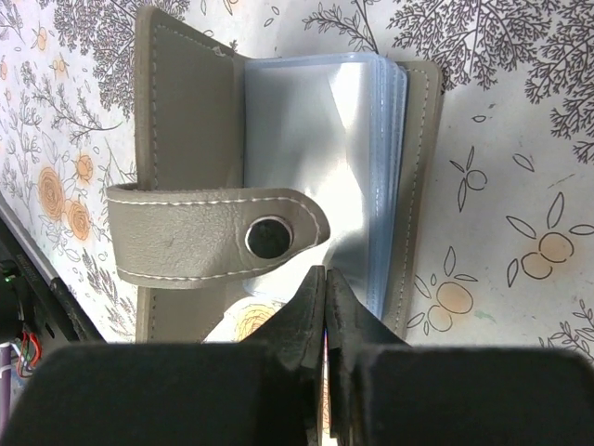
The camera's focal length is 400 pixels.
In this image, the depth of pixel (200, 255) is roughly nine centimetres.
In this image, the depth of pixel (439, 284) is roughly fourteen centimetres.
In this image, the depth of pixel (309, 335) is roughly eight centimetres.
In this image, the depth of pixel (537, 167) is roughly eleven centimetres.
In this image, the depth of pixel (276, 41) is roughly seventeen centimetres.
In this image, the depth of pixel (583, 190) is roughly eleven centimetres.
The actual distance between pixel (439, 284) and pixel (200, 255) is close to nine centimetres.
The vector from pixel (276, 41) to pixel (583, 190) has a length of thirteen centimetres.
